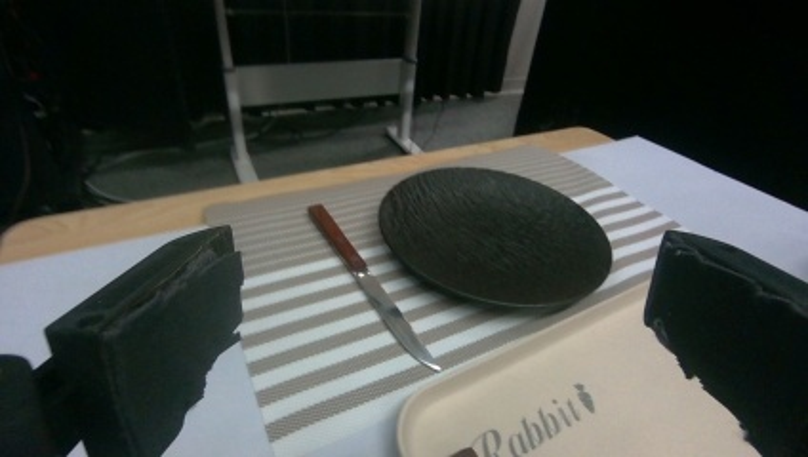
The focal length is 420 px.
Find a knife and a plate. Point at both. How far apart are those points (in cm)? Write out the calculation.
Knife: at (370, 286), depth ~ 32.4 cm
Plate: at (494, 233), depth ~ 39.0 cm
Difference in the image plane ~ 11.8 cm
Depth difference = 39.0 - 32.4 = 6.6 cm
Straight-line distance = sqrt(difference in the image plane**2 + depth difference**2) = sqrt(11.8**2 + 6.6**2) = 13.5 cm
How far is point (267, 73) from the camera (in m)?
1.603
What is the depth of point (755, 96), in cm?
82.6
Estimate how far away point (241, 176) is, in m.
1.618
